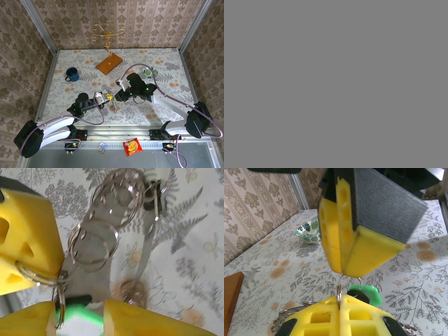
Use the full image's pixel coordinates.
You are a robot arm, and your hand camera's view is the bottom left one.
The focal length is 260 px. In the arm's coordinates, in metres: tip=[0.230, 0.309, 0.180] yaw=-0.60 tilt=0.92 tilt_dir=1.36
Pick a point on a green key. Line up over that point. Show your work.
Green key: pixel (75, 319)
Spot straight below the gripper: (98, 313)
Gap right in the picture ≈ -0.011 m
Gap up in the picture ≈ -0.002 m
Picture right, in the arm's axes = (cos(yaw), sin(yaw)) = (cos(-0.60), sin(-0.60)) = (0.825, -0.565)
Picture up, in the arm's axes = (-sin(yaw), cos(yaw)) = (0.565, 0.825)
Move = gap right × picture right + gap up × picture up = -0.011 × (0.825, -0.565) + (-0.002) × (0.565, 0.825) = (-0.010, 0.005) m
Goal = tip + move = (0.230, 0.309) + (-0.010, 0.005) = (0.220, 0.314) m
Length of the move = √((-0.010)² + 0.005²) = 0.011 m
Lined up already (within 0.02 m)? 0.011 < 0.02, so yes
